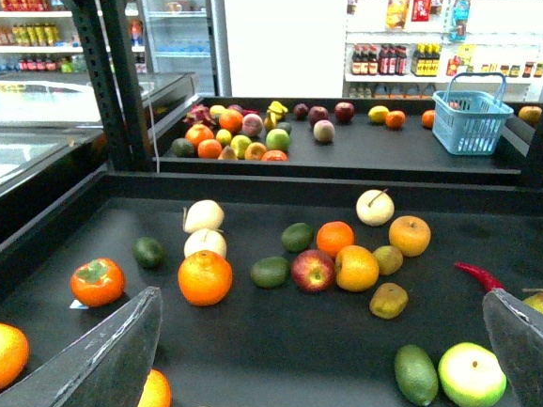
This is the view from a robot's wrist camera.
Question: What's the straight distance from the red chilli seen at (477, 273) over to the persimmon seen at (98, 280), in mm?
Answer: 708

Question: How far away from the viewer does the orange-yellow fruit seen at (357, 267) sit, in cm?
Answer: 69.0

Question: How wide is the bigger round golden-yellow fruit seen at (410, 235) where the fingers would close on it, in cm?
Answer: 8.5

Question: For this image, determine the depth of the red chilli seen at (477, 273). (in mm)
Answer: 730

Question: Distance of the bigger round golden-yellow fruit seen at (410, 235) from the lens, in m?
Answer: 0.777

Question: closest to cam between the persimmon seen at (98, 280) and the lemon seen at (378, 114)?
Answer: persimmon

